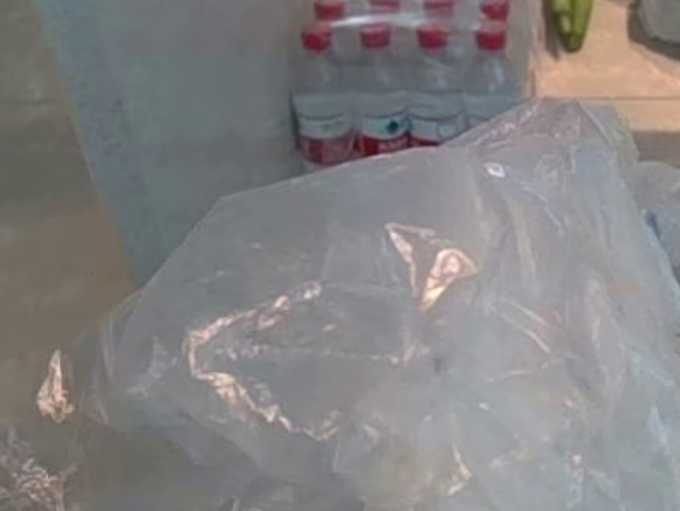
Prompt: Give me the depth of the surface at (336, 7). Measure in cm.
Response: Around 122.3 cm.

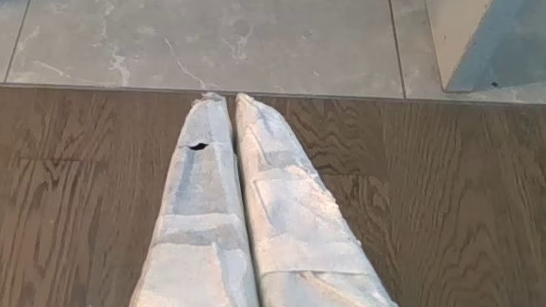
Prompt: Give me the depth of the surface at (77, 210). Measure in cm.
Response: Around 79.9 cm.

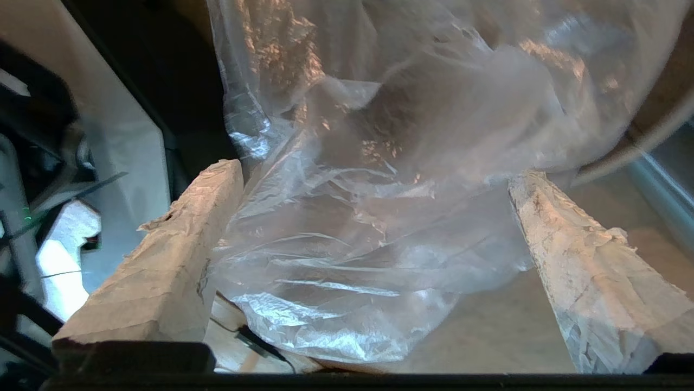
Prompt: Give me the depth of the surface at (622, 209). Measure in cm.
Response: Around 50.0 cm.

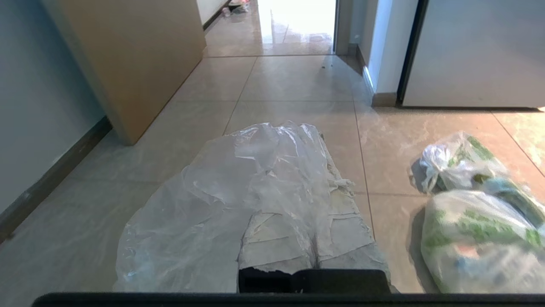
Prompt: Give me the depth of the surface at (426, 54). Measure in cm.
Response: Around 113.9 cm.

